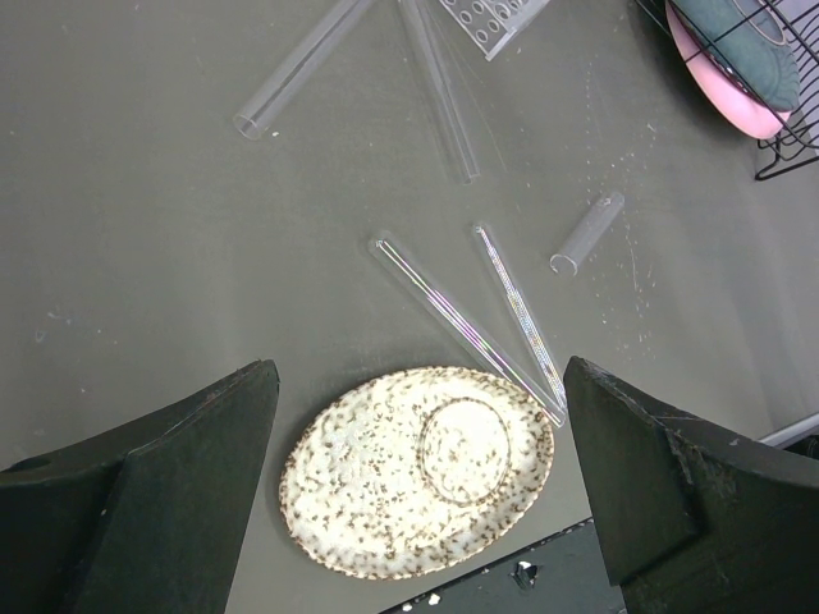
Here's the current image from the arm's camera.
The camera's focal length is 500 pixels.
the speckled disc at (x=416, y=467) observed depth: 296 millimetres
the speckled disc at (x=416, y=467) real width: 115 millimetres
